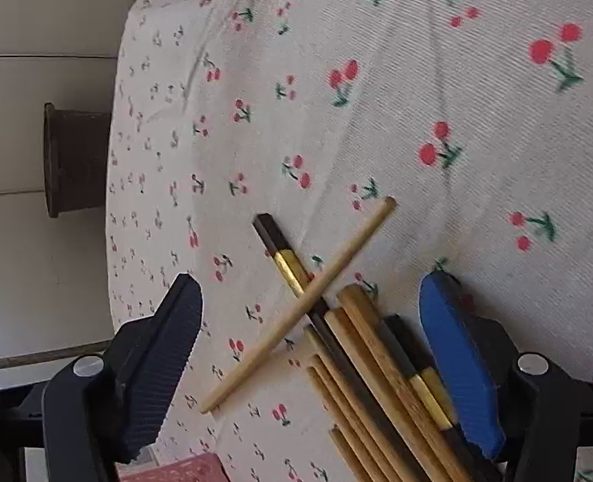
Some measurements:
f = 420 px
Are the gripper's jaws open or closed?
The gripper's jaws are open.

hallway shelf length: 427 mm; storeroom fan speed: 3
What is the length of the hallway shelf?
The hallway shelf is 427 mm long.

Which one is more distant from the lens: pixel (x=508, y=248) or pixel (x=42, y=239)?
pixel (x=42, y=239)

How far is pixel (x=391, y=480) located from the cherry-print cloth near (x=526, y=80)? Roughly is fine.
about 5in

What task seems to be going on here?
Picking up chopsticks

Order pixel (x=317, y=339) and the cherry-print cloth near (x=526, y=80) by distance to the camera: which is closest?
the cherry-print cloth near (x=526, y=80)

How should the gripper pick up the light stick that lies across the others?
Close the fingers gently around its middle and lift it straight up so the sticks below stay put.

